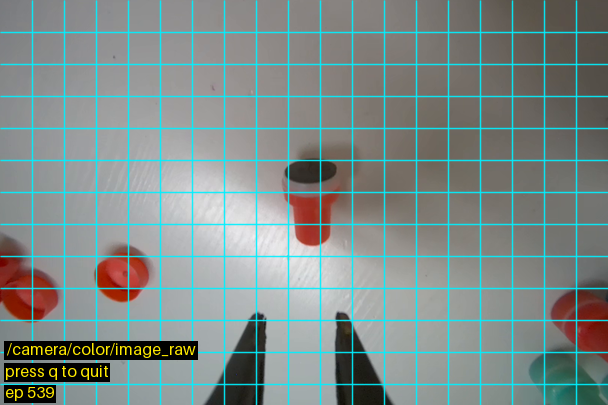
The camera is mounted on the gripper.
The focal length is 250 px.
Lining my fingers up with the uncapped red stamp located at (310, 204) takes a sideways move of 0.4 cm right.
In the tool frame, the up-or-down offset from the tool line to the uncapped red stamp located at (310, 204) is 3.3 cm up.
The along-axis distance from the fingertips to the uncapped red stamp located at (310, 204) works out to 3.3 cm.
